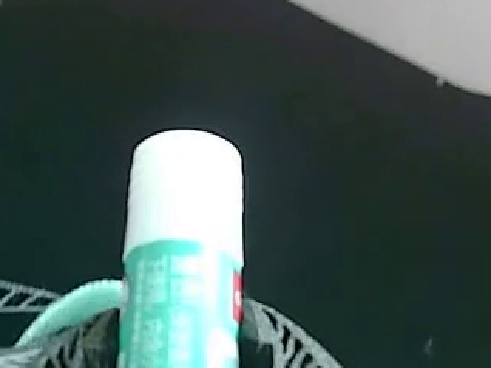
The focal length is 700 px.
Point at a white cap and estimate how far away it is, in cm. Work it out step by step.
Position in the image: (187, 180)
Endpoints: (129, 191), (243, 198)
Apparent size = √((243 − 129)² + (198 − 191)²) = 114 px
Physical size ≈ 2.2 cm
Depth = focal length × physical size / apparent size = 700 × 2.2 / 114 = 13.5 cm
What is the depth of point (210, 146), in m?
0.136
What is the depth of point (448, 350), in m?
0.399
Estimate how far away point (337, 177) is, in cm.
50.6
